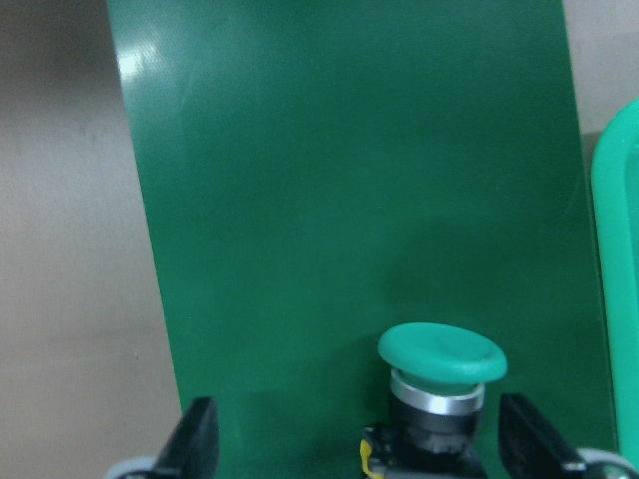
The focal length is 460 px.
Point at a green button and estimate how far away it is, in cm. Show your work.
Pixel: (442, 358)
Edge pixels: (380, 352), (506, 364)
Size in the image = √((506 − 380)² + (364 − 352)²) = 127 px
Real size ≈ 3.8 cm
Depth = focal length × real size / size in the image = 460 × 3.8 / 127 = 13.8 cm
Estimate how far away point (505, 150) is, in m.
0.153
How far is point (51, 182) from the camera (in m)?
0.226
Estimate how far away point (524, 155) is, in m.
0.153
